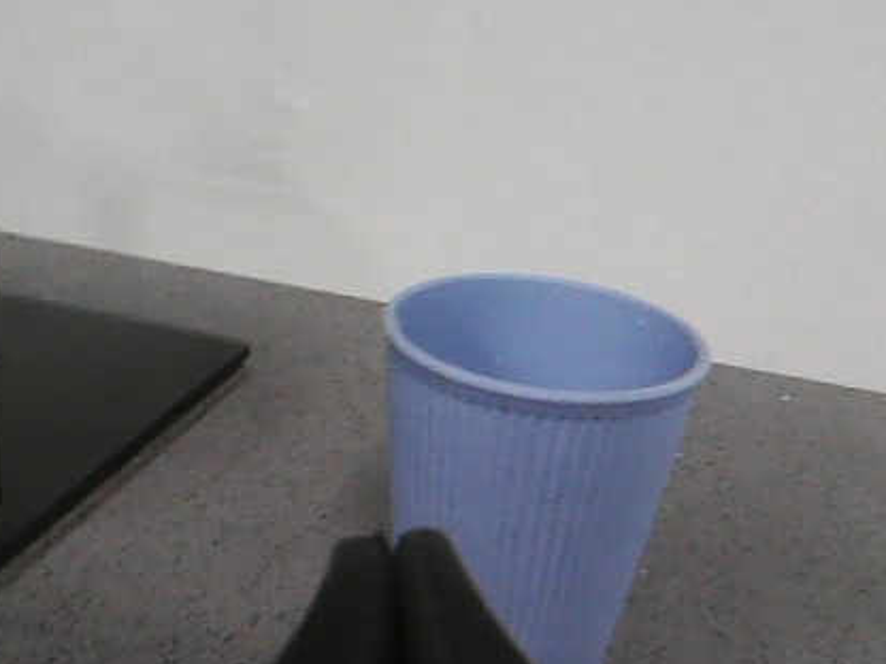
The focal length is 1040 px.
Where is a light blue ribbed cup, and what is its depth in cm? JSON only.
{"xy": [544, 392], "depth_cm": 22.6}
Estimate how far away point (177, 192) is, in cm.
59.1
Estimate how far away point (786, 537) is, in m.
0.386
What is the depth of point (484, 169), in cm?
53.7
